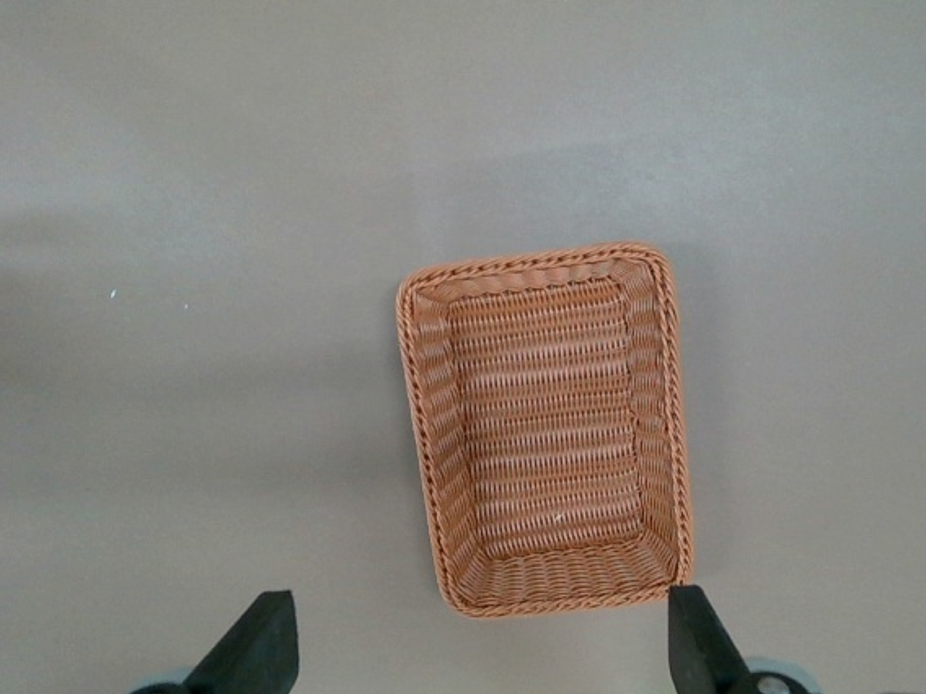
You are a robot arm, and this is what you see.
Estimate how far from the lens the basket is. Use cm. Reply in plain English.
In camera coordinates, the basket has a depth of 61.4 centimeters.
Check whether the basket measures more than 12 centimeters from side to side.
Yes.
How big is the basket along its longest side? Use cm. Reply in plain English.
The maximum extent of the basket is roughly 33.8 centimeters.
